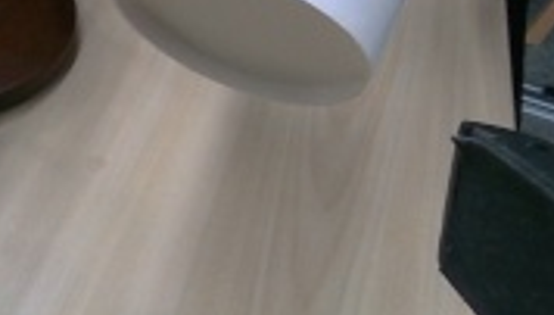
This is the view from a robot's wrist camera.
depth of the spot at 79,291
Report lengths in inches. 7.7 inches
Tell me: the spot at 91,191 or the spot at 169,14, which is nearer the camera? the spot at 169,14
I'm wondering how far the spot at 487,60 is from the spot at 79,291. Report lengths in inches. 8.7 inches
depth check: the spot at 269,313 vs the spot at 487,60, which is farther the spot at 487,60
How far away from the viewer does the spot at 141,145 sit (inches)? 9.4 inches
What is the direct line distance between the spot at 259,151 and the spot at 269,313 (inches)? 2.6 inches
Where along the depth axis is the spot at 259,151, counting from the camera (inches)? 10.0 inches
